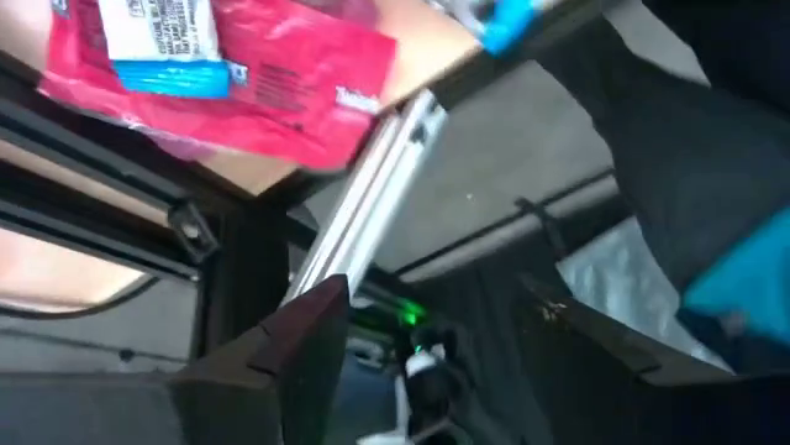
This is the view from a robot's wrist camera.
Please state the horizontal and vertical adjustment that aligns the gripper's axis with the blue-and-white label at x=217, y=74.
left 2.8in, then up 2.3in
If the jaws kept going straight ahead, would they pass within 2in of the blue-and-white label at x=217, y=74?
nope
